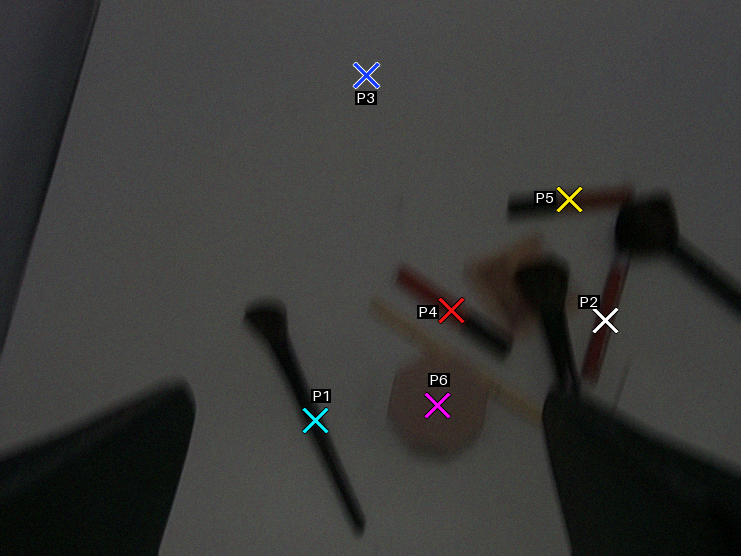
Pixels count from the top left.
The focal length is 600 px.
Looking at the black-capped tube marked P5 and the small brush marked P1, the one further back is the black-capped tube.
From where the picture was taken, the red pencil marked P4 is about 43.3 cm away.
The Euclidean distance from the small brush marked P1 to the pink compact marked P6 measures 8.3 cm.
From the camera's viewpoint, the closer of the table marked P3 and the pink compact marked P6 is the pink compact.
